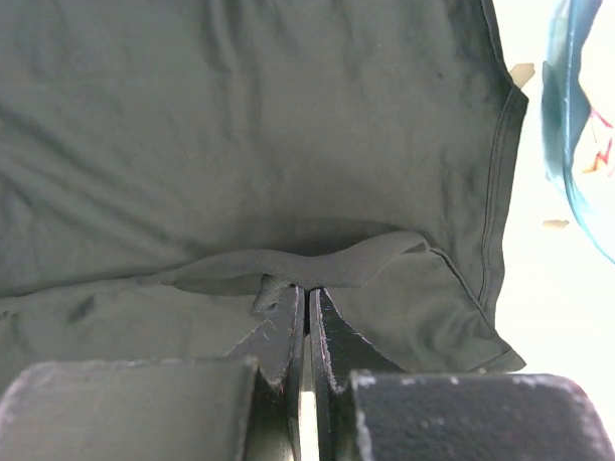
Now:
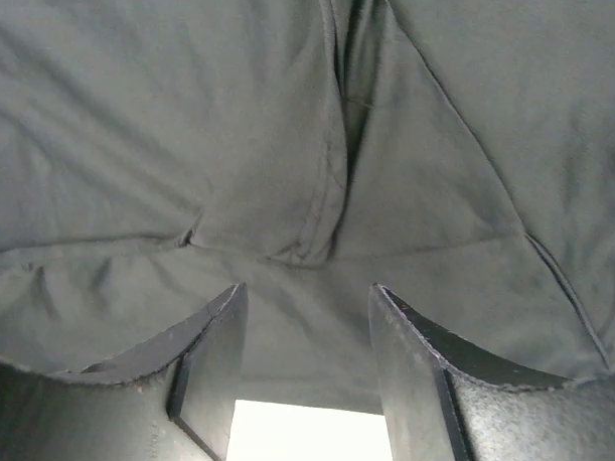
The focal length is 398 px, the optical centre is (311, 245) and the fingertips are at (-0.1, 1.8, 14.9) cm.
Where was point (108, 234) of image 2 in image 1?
[93, 272]
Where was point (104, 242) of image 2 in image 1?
[86, 283]
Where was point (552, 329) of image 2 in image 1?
[448, 297]
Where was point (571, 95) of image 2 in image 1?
[437, 143]
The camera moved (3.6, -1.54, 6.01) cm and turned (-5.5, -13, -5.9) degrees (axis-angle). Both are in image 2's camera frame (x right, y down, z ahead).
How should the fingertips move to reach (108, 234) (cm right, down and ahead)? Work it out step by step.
Match in image 1: (93, 272)
Lens distortion: small
Without the rotation = (93, 272) rotated by (5.5, 13, 5.9) degrees = (199, 217)
Parallax in x = 199 - 108 = 91 px
Pixels from centre = 199 - 311 = -112 px
Depth = (focal length * move right - pixels from centre * move ahead) / parallax = (398 * 3.6 - (-112) * 6.01) / 91 = (1432.8 - (-673.12)) / 91 = 2105.92 / 91 = 23.1 cm
Right of the camera = (x - centre x) * depth / focal length = (108 - 311) * 23.1 / 398 = -11.8 cm
Down from the camera = (y - centre y) * depth / focal length = (234 - 245) * 23.1 / 398 = -0.6 cm
Offset = (right, down, depth) - fingertips = (-11.8, -0.6, 23.1) - (-0.1, 1.8, 14.9) = (-11.7, -2.4, 8.2) cm
Between the fingers? no
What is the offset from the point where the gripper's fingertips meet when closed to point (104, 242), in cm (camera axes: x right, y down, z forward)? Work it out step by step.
Match in image 1: (86, 283)
Lens distortion: small
Without the rotation = (86, 283) rotated by (5.5, 13, 5.9) degrees = (193, 226)
Parallax in x = 193 - 104 = 89 px
Pixels from centre = 193 - 311 = -118 px
Depth = (focal length * move right - pixels from centre * move ahead) / parallax = (398 * 3.6 - (-118) * 6.01) / 89 = (1432.8 - (-709.18)) / 89 = 2141.98 / 89 = 24.1 cm
Right of the camera = (x - centre x) * depth / focal length = (104 - 311) * 24.1 / 398 = -12.5 cm
Down from the camera = (y - centre y) * depth / focal length = (242 - 245) * 24.1 / 398 = -0.2 cm
Offset = (right, down, depth) - fingertips = (-12.5, -0.2, 24.1) - (-0.1, 1.8, 14.9) = (-12.4, -2.0, 9.2) cm
Between the fingers? no
